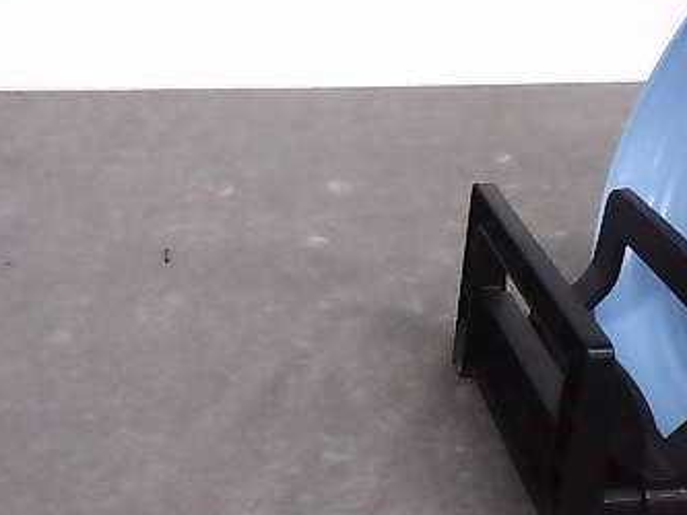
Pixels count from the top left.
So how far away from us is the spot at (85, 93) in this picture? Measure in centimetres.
70.4
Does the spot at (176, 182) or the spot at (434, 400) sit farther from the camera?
spot at (176, 182)
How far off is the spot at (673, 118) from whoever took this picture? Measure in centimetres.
38.5
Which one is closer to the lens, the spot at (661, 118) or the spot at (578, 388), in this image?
spot at (578, 388)
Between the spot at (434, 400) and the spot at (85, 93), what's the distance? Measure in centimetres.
44.7
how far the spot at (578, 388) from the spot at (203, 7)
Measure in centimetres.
52.0
